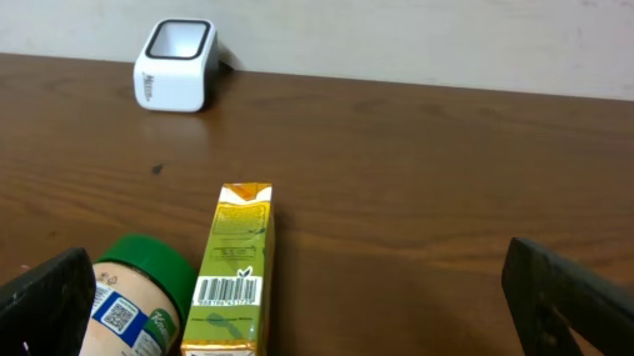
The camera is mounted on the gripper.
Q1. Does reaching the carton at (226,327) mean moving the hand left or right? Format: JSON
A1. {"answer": "left"}

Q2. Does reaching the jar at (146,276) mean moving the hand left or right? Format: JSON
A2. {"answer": "left"}

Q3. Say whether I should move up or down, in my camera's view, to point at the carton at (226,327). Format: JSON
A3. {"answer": "down"}

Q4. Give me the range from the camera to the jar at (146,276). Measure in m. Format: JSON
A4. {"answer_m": 0.221}

